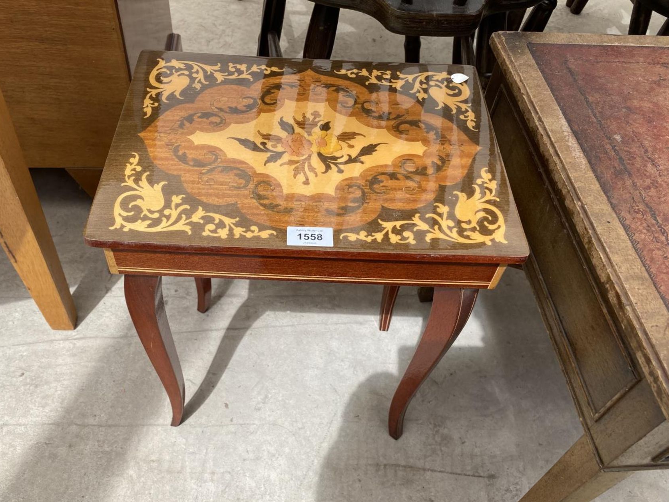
breadth of the inlaid side table at pixel (306, 190): 405 mm
the inlaid side table at pixel (306, 190) camera range: 708 mm
the white price tag end-to-end length: 44 mm
depth at the white price tag: 671 mm
